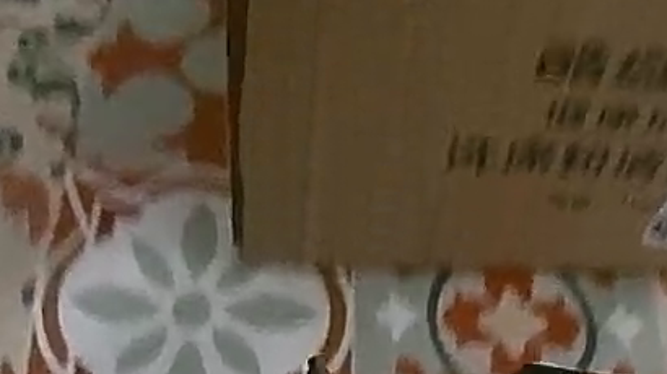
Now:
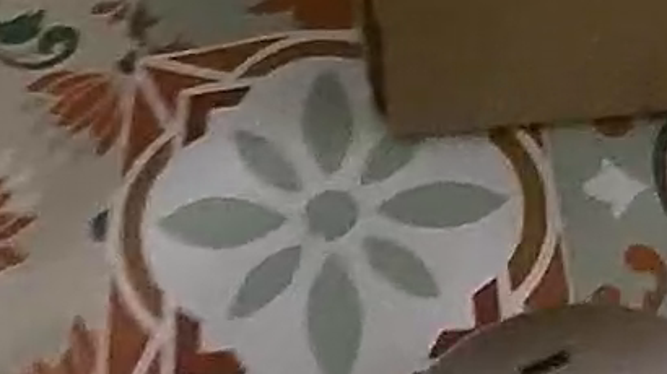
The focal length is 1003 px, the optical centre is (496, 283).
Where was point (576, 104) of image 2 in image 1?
[378, 253]
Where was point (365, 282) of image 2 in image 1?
[210, 360]
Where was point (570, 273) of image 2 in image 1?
[354, 373]
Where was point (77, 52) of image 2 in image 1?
[20, 154]
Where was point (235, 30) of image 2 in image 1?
[140, 156]
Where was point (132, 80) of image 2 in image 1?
[61, 186]
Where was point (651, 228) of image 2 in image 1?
[418, 347]
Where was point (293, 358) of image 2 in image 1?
out of view
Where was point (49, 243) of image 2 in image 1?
out of view
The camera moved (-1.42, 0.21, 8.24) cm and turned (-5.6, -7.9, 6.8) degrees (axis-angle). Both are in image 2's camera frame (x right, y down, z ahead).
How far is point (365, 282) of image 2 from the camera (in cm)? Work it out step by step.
In image 1: (210, 360)
Lens distortion: too large to triangulate
Depth ≈ 19.5 cm
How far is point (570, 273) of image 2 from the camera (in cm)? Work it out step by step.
In image 1: (354, 373)
Lens distortion: small
With the camera's turn undone = (354, 373) rotated by (5.6, 7.9, -6.8) degrees = (499, 282)
Shift in x = 499 - 570 = -71 px
Pixels from centre = 499 - 496 = 3 px
Depth = (focal length · move right - pixels from centre · move ahead) / shift = (1003 · (-1.42) - 3 · 8.24) / (-71) = (-1424.26 - 24.72) / (-71) = -1448.98 / (-71) = 20.4 cm
